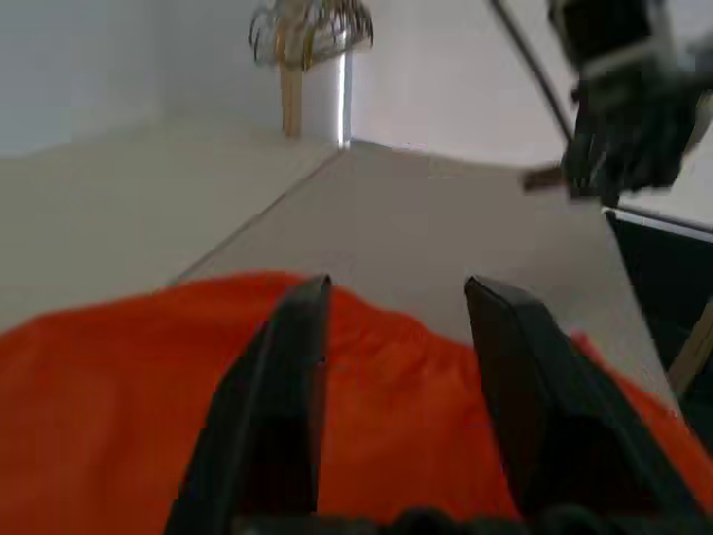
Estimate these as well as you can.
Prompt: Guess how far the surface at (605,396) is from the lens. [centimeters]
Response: 6.4 cm.

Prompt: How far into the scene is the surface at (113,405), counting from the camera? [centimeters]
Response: 24.7 cm.

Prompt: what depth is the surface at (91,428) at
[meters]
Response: 0.233 m.

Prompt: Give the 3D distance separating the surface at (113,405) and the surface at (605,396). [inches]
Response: 10.2 in.

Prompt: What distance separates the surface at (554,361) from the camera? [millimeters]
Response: 67 mm.

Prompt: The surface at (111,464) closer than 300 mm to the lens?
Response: Yes.

